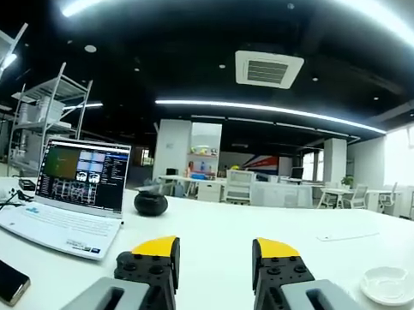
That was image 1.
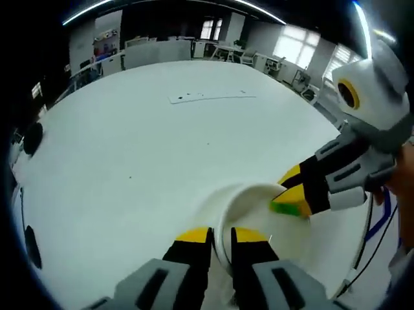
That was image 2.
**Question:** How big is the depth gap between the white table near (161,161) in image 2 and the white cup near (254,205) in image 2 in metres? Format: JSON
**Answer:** {"result_m": 0.08}

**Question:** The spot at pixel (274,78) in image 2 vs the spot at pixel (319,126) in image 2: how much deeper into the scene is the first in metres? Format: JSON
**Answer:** {"result_m": 3.14}

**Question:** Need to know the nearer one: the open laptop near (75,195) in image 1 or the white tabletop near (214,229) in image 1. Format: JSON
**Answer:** {"result": "open laptop"}

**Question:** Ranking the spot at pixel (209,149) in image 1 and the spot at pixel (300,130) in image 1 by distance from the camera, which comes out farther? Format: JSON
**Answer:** {"result": "spot at pixel (300,130) in image 1"}

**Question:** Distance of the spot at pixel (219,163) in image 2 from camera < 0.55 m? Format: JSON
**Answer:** {"result": true}

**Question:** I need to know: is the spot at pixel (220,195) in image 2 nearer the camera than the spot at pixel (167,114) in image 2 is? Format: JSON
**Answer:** {"result": true}

